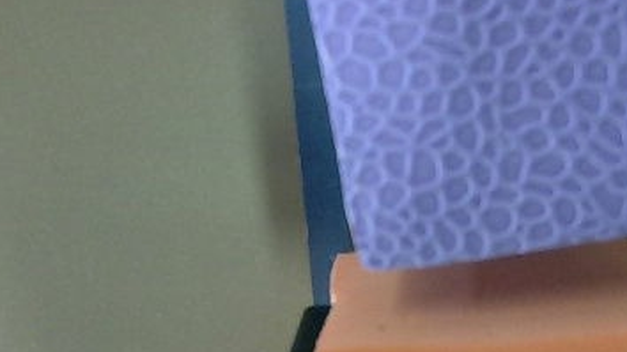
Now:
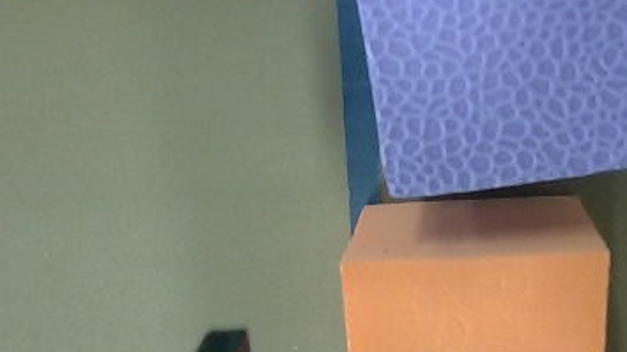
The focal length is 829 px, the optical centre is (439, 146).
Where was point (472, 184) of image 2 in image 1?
[485, 250]
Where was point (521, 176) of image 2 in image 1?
[559, 235]
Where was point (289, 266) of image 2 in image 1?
[231, 323]
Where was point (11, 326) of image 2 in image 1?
out of view
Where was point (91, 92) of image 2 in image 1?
out of view
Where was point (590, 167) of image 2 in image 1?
out of view
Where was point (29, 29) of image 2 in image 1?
out of view
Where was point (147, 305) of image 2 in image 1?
out of view
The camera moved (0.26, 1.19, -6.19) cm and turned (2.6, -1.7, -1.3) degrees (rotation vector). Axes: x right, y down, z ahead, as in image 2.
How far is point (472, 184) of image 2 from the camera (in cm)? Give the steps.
Same point in image 1: (485, 250)
Lens distortion: small
With the camera's turn undone = (485, 250) rotated by (-2.6, 1.7, 1.3) degrees = (507, 290)
Disparity in y = 290 − 184 = 106 px
Pixels from centre = 290 − 146 = 144 px
Depth = (focal length × move down − pixels from centre × move ahead) ÷ disparity = (829 × 1.19 − 144 × (-6.19)) ÷ 106 = (986.51 − (-891.36)) ÷ 106 = 1877.87 ÷ 106 = 17.7 cm
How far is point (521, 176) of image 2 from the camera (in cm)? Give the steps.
Same point in image 1: (559, 235)
Lens distortion: small
With the camera's turn undone = (559, 235) rotated by (-2.6, 1.7, 1.3) degrees = (583, 277)
Disparity in y = 277 − 176 = 101 px
Pixels from centre = 277 − 146 = 131 px
Depth = (focal length × move down − pixels from centre × move ahead) ÷ disparity = (829 × 1.19 − 131 × (-6.19)) ÷ 101 = (986.51 − (-810.89)) ÷ 101 = 1797.4 ÷ 101 = 17.8 cm
